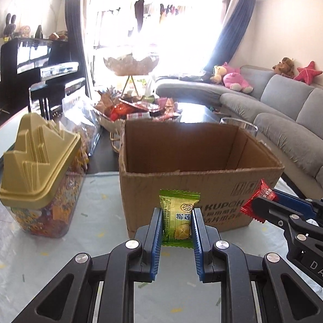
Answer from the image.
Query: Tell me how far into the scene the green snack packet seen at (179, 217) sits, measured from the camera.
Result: Depth: 11.3 cm.
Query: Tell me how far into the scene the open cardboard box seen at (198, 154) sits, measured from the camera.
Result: Depth: 33.5 cm.
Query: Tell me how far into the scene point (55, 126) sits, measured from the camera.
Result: Depth: 29.0 cm.
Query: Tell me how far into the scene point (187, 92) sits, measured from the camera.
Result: Depth: 173.3 cm.
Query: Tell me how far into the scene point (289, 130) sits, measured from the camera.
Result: Depth: 84.5 cm.
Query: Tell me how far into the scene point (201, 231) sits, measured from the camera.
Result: Depth: 9.2 cm.
